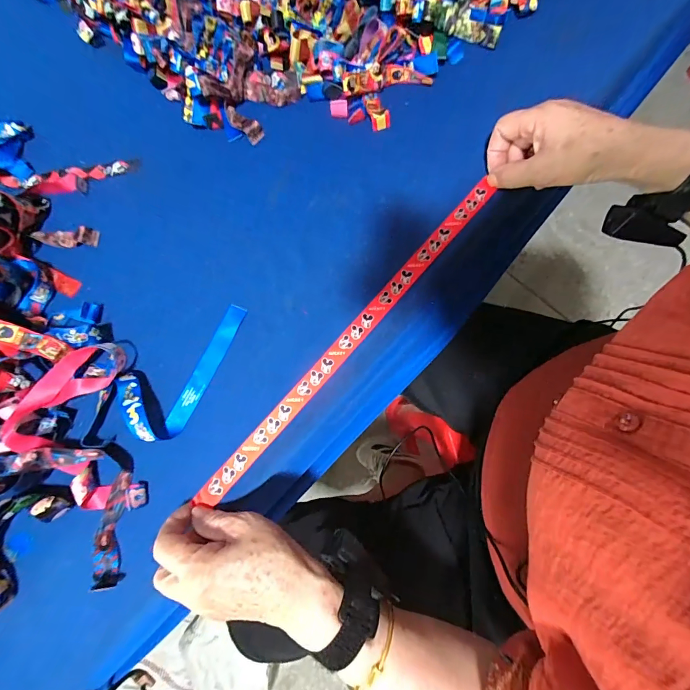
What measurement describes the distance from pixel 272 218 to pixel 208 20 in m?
0.255

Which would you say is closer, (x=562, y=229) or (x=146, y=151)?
(x=146, y=151)

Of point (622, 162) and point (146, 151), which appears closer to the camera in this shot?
point (622, 162)

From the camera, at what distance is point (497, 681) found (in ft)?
0.887

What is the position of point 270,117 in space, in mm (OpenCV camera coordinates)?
(-91, -278, 443)

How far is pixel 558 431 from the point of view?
0.260 metres

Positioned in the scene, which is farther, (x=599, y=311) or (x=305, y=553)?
(x=599, y=311)

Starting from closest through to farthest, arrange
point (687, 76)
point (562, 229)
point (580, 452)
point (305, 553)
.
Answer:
point (580, 452)
point (305, 553)
point (562, 229)
point (687, 76)

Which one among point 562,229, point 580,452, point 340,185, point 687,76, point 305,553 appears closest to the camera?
point 580,452

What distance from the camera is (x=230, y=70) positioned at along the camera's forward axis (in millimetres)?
433

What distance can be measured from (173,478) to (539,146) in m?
0.483

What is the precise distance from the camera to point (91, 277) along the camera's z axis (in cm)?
41.5

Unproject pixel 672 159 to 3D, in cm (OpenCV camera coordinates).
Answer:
(27.2, -15.5, 30.1)

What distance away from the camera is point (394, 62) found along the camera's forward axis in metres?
0.439

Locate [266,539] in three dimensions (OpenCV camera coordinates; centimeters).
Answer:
(-6.3, 15.5, 28.8)

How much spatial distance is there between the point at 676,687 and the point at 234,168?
1.704ft

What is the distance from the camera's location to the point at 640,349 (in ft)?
0.811

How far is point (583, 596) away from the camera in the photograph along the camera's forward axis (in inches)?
7.65

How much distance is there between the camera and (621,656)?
0.167m

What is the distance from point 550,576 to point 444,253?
0.980 feet

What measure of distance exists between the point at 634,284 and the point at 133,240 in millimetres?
1330

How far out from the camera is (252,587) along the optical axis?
0.885 ft

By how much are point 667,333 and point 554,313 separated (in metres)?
1.010
